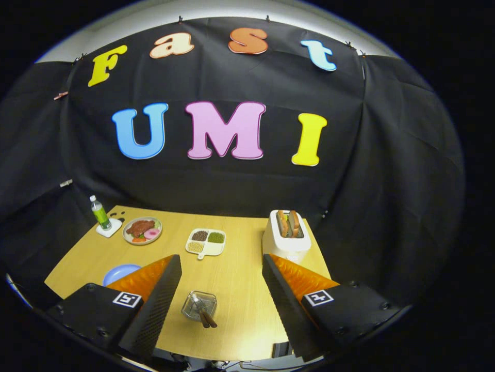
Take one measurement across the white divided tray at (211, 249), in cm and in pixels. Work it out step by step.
Real span ~ 16.6 cm
Edge pixels: (185, 244), (225, 244)
Span in the image = 225 - 185 = 40 px
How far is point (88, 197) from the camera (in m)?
0.938
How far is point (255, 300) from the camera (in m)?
0.414
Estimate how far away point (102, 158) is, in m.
0.823
